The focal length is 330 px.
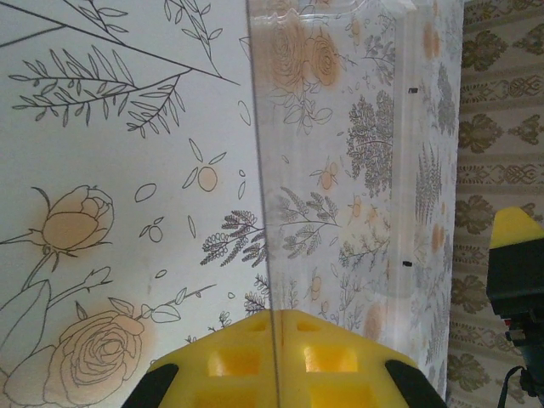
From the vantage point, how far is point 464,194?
1.909 feet

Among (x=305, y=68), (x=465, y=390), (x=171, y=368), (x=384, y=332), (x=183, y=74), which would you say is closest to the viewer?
(x=171, y=368)

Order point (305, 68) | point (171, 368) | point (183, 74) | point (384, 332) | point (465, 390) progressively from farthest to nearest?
1. point (465, 390)
2. point (384, 332)
3. point (305, 68)
4. point (183, 74)
5. point (171, 368)

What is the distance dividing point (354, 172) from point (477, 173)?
45.8cm

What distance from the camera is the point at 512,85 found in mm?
539

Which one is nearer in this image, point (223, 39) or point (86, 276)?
point (86, 276)

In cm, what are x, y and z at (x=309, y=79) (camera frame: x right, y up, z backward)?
(1.8, 6.6, -17.5)

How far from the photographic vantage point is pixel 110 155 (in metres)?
0.094

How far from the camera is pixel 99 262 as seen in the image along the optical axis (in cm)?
9.3

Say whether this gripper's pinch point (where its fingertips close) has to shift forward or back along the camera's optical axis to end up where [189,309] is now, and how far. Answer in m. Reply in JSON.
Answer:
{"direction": "forward", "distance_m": 0.026}

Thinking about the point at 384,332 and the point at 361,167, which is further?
the point at 384,332

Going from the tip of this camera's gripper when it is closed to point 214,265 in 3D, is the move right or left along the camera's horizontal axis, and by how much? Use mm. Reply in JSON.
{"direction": "left", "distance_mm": 25}

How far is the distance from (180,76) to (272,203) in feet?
0.221

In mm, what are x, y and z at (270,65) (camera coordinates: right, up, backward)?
(-2, 63, -149)

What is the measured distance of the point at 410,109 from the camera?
319 millimetres

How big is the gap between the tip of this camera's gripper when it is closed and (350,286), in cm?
14.5

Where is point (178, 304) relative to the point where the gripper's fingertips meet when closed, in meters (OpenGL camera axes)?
(-0.035, 0.000, -0.021)

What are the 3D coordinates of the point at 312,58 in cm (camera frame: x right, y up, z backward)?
(2.0, 7.8, -17.6)

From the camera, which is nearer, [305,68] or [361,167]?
[305,68]

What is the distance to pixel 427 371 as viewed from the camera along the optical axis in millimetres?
432

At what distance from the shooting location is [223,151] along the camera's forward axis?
0.423 ft

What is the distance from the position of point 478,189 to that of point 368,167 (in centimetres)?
43.2

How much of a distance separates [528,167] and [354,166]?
0.467 m

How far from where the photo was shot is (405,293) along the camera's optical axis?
0.324 meters

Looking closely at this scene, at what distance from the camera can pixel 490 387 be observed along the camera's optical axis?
1.833ft

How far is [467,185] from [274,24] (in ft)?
1.799

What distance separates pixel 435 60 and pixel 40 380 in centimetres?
45.2
